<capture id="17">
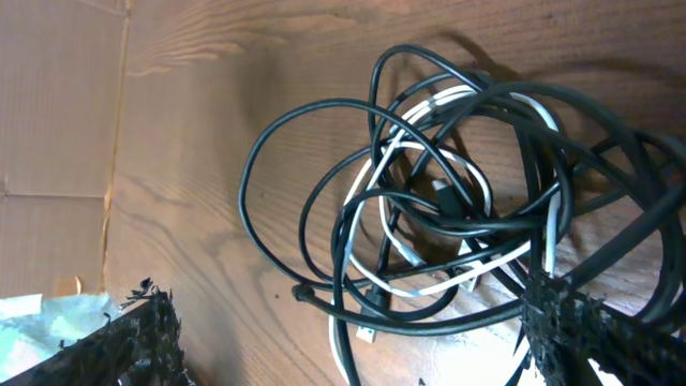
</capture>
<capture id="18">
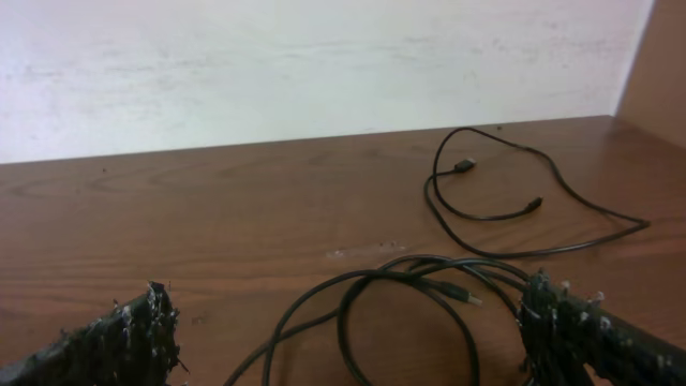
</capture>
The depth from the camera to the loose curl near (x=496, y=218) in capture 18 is 39cm.
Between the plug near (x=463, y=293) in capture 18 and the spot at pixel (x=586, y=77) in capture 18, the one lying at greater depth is the spot at pixel (x=586, y=77) in capture 18.
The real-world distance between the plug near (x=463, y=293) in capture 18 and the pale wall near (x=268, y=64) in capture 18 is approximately 43cm.
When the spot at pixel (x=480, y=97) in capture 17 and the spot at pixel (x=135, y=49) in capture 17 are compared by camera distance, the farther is the spot at pixel (x=135, y=49) in capture 17.
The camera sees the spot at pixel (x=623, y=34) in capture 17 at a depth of 14cm.
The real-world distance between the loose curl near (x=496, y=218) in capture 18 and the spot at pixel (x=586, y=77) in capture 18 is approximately 38cm.
